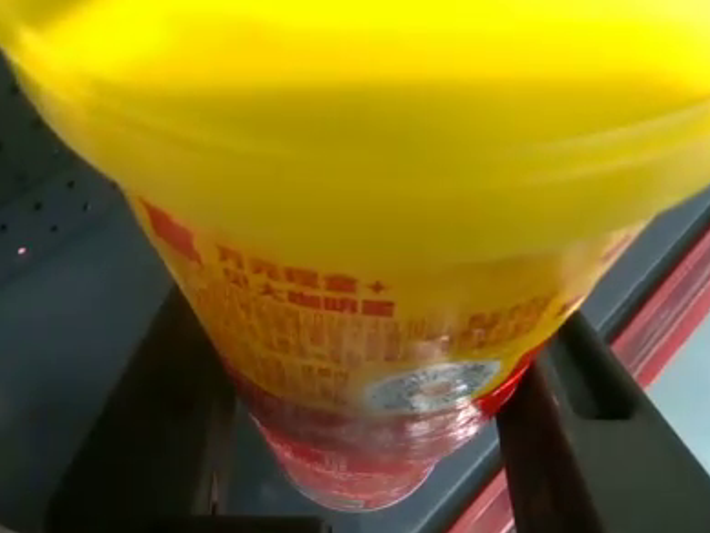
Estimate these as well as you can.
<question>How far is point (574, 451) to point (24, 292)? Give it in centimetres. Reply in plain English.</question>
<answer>Close to 38.4 cm.</answer>
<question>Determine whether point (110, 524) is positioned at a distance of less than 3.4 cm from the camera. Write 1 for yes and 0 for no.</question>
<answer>0</answer>
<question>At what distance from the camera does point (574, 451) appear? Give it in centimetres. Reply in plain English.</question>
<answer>The depth is 7.4 cm.</answer>
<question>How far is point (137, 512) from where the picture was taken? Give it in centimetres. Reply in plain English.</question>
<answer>6.2 cm or so.</answer>
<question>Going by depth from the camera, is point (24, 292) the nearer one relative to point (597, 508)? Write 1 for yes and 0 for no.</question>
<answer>0</answer>
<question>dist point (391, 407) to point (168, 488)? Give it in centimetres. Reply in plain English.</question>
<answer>Roughly 2.7 cm.</answer>
